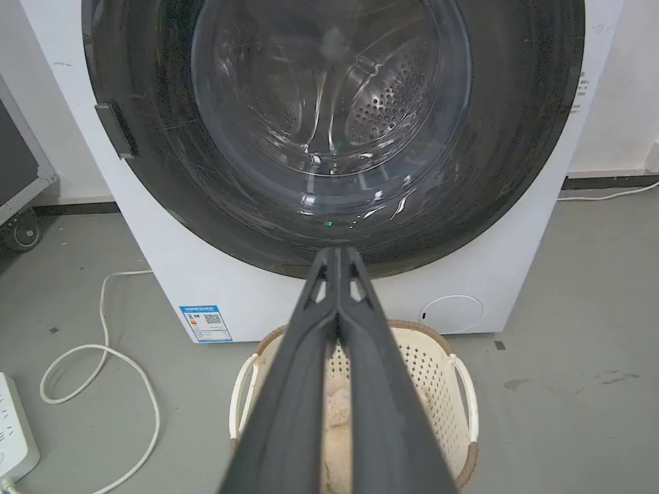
Of the pair the spot at pixel column 250, row 160 and the spot at pixel column 107, row 318, the one farther out is the spot at pixel column 107, row 318.
The z-distance from the camera to the spot at pixel column 441, row 251 is 17.3 in.
The camera sees the spot at pixel column 236, row 363 at a depth of 26.2 in.
From the lens, the spot at pixel column 184, row 349 is about 27.8 in away.
The spot at pixel column 77, row 31 lies at roughly 13.1 in from the camera.
The spot at pixel column 627, row 348 appears at a camera distance of 23.8 in.
